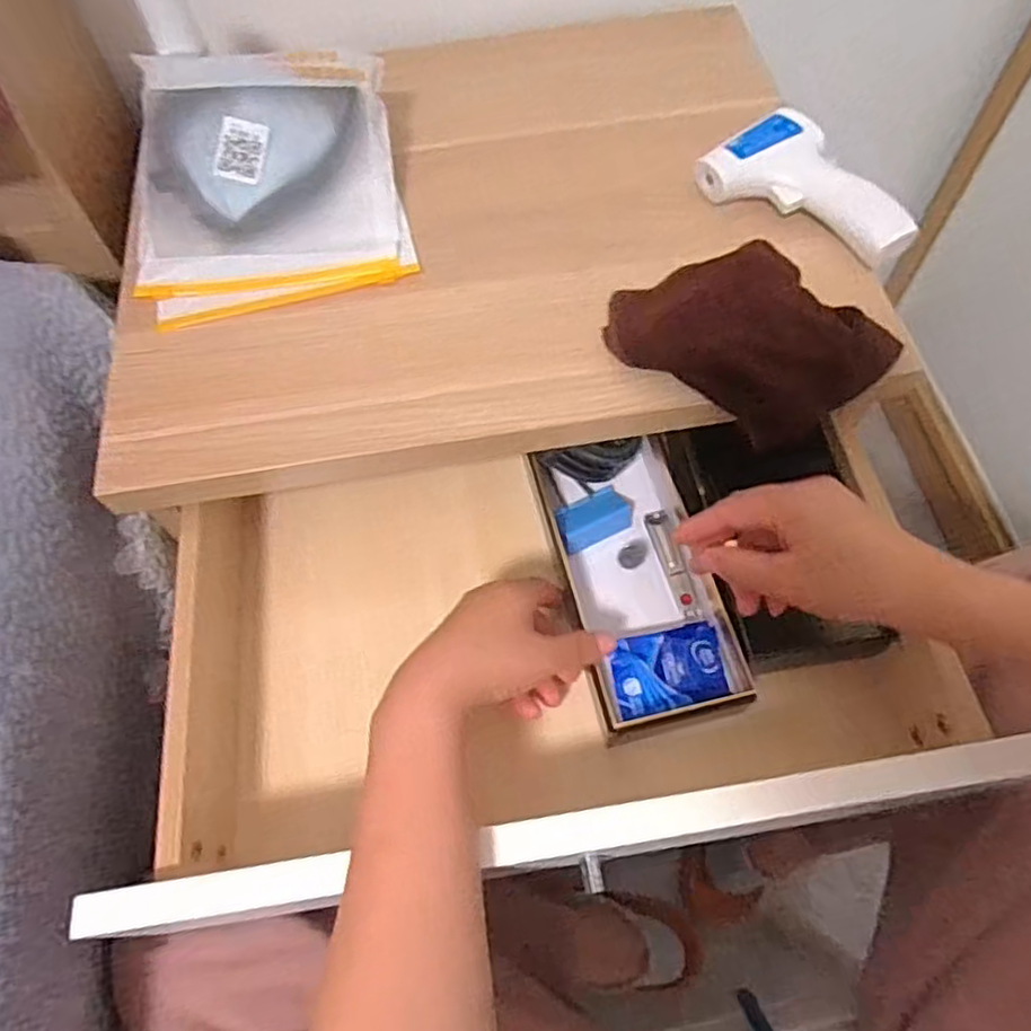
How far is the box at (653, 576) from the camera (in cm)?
49.2
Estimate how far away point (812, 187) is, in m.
0.48
